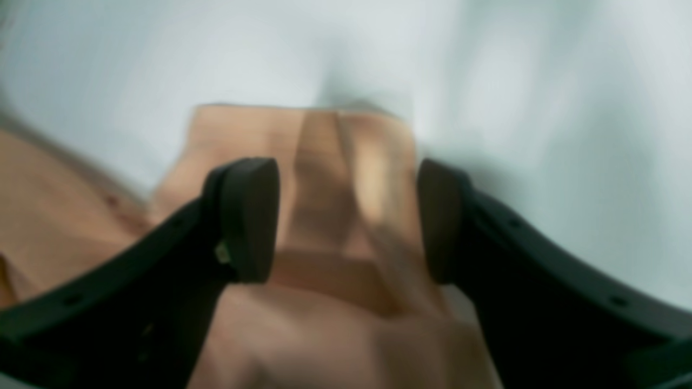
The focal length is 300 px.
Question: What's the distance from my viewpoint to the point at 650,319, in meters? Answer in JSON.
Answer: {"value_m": 0.047}

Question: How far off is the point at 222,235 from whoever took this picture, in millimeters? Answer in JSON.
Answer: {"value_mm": 81}

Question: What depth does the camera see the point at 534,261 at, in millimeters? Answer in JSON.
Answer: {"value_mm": 62}

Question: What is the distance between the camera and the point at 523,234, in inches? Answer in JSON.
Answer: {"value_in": 2.7}

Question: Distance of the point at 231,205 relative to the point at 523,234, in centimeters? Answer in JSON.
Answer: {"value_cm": 7.3}

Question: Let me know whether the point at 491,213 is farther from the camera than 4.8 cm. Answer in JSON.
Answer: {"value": true}

